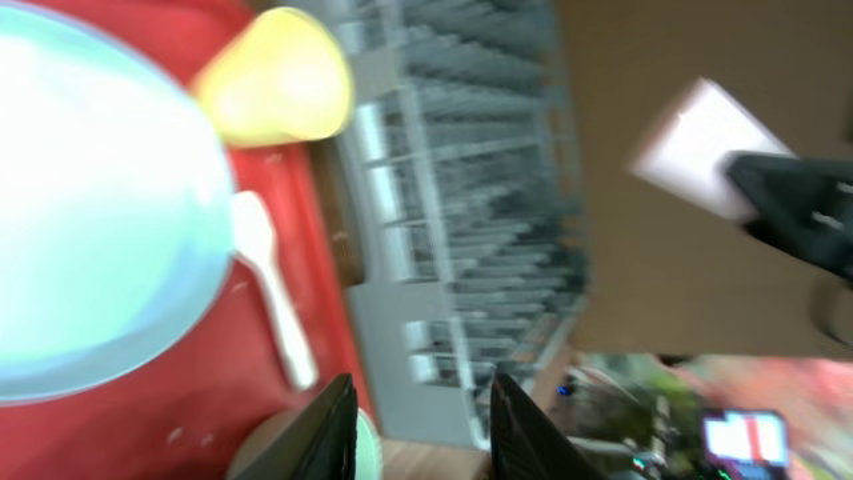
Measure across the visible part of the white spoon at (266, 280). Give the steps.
True span ≈ 15.4 cm
Edges: (240, 192), (300, 390)
Apparent span = √((300 − 240)² + (390 − 192)²) = 207 px
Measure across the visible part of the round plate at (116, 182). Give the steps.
True span ≈ 18.0 cm
Edges: (117, 42), (117, 376)
Apparent span = 376 − 42 = 334 px
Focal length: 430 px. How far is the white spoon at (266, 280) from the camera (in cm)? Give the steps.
Distance = focal length × true span ÷ apparent span = 430 × 15.4 ÷ 207 = 32.0 cm
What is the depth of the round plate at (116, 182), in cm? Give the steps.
Distance = focal length × true span ÷ apparent span = 430 × 18.0 ÷ 334 = 23.2 cm
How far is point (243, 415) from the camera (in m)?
0.295
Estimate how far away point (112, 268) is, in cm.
23.8
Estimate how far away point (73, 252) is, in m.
0.224
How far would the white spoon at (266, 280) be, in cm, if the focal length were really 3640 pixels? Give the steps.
Distance = focal length × true span ÷ apparent span = 3640 × 15.4 ÷ 207 = 270.8 cm
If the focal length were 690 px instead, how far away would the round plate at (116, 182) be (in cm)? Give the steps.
Distance = focal length × true span ÷ apparent span = 690 × 18.0 ÷ 334 = 37.2 cm
